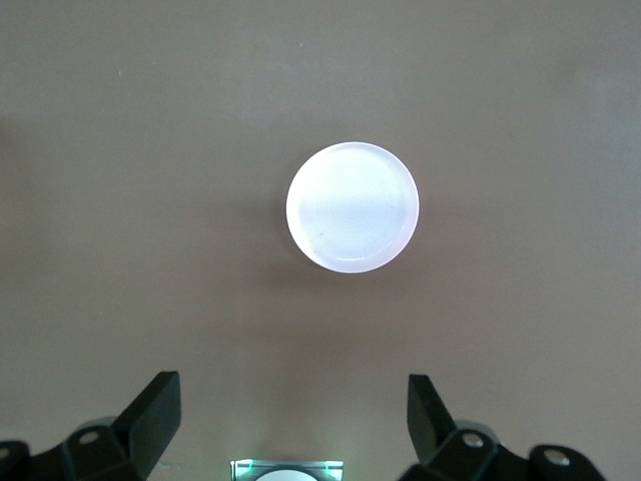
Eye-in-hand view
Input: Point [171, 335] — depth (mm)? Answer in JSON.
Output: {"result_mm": 608}
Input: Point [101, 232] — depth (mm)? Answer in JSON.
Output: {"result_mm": 563}
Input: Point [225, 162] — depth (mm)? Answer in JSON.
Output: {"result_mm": 540}
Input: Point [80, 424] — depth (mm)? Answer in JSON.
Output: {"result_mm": 649}
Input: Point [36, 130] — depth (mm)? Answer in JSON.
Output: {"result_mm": 524}
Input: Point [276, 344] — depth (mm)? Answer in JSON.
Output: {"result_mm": 615}
